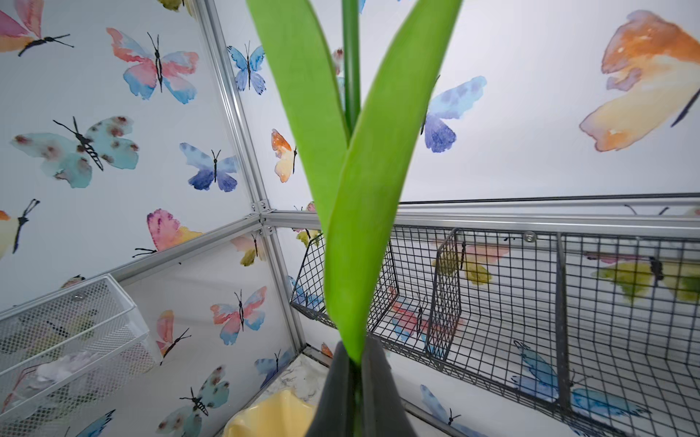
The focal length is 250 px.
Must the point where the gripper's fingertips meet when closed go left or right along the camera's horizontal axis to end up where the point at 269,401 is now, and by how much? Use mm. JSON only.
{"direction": "left", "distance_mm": 113}

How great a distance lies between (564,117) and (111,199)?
0.70m

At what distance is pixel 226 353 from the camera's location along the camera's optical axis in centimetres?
61.0

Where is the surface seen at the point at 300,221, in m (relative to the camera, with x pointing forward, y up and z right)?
(0.548, -0.009, -0.114)

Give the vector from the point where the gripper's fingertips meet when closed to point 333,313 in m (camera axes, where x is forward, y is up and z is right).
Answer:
(-0.016, 0.021, -0.007)

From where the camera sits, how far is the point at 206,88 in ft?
1.82

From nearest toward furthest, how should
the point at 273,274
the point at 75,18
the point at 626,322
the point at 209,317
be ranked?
the point at 626,322, the point at 75,18, the point at 209,317, the point at 273,274

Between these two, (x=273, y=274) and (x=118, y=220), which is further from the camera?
(x=273, y=274)

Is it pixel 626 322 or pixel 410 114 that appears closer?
pixel 410 114

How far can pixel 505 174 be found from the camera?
31.9 cm

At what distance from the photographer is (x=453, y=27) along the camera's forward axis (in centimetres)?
6.1

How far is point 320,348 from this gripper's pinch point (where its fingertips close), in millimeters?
691

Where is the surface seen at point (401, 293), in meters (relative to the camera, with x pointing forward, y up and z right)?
(0.467, -0.136, 0.096)

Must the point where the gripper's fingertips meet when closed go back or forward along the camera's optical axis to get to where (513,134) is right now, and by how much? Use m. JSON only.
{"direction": "forward", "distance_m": 0.207}

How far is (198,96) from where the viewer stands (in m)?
0.54

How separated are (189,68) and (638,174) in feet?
2.46

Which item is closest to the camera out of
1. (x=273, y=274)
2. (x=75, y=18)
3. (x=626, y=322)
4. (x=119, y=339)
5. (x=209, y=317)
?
(x=626, y=322)

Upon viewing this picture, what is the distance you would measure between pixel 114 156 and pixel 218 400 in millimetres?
552

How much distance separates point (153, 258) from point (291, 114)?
1.755ft

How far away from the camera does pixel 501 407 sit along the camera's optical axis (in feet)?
1.34

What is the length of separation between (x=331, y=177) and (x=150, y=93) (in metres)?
0.61

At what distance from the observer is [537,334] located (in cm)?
34.7

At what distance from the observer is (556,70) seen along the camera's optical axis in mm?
263

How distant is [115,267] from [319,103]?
59.5 cm

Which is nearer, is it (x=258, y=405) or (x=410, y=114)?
(x=410, y=114)

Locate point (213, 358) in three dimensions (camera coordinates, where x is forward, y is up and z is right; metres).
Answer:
(0.587, -0.318, -0.332)

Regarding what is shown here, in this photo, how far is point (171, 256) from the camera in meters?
0.48
